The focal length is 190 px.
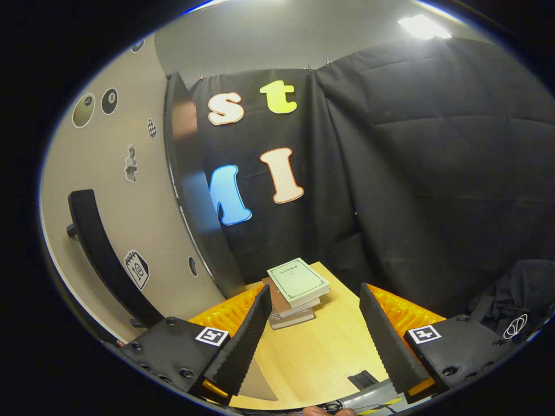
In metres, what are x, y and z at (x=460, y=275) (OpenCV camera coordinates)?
(0.731, 0.325, 0.424)

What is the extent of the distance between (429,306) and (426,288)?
137mm

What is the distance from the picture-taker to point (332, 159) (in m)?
0.89

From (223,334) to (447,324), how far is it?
116mm

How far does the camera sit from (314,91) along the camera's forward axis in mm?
868

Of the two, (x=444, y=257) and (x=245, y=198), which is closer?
(x=444, y=257)

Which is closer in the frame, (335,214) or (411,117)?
(411,117)

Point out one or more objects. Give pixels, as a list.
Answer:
- open door (116,231)
- black bag (526,300)

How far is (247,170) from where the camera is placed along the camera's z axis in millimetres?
892

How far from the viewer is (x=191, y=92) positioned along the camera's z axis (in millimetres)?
733

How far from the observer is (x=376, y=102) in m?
0.59

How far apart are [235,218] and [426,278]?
3.138ft

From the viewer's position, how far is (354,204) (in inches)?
34.16

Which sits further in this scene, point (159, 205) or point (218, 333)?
point (159, 205)

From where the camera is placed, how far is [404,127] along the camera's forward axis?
0.53 m

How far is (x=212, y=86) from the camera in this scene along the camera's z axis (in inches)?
30.55

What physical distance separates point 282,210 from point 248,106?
67.3cm

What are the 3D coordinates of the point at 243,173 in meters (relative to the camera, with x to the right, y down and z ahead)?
(-0.173, -0.190, 0.888)
